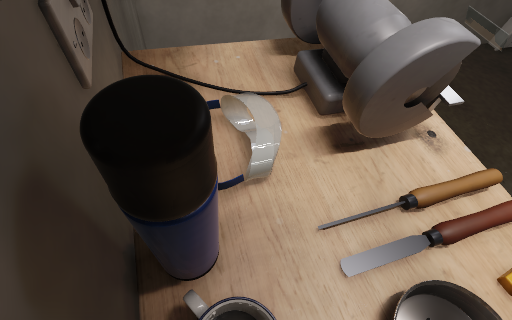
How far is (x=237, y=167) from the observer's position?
445 mm

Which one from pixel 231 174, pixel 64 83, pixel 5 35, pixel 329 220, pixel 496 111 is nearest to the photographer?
pixel 5 35

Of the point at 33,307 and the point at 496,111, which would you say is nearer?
the point at 33,307

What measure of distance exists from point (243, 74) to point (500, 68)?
2.877 metres

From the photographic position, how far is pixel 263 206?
1.347 ft

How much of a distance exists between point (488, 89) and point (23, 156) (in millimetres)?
2893

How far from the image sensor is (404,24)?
407 mm

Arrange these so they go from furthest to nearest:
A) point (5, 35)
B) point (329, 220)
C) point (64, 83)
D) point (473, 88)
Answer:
point (473, 88)
point (329, 220)
point (64, 83)
point (5, 35)

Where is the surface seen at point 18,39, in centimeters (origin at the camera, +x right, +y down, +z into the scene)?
(-14.9, -7.6, 17.0)

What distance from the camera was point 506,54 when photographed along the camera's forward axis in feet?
8.252

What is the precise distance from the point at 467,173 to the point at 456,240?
0.556 feet

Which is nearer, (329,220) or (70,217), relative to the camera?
(70,217)

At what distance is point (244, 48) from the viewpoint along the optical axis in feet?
2.080

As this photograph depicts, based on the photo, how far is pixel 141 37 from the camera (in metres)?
1.363

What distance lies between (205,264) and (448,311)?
0.313 m

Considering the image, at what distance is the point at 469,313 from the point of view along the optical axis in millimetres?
341

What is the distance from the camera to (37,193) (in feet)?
0.515

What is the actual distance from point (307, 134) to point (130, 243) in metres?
0.338

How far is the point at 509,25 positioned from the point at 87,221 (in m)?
3.488

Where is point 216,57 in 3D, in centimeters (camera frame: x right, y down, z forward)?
(-8.8, -22.9, 60.3)

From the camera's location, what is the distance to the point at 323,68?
0.532m

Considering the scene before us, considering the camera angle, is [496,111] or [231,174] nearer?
[231,174]

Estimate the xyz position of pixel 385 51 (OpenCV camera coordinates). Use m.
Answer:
(0.167, -0.140, 0.348)
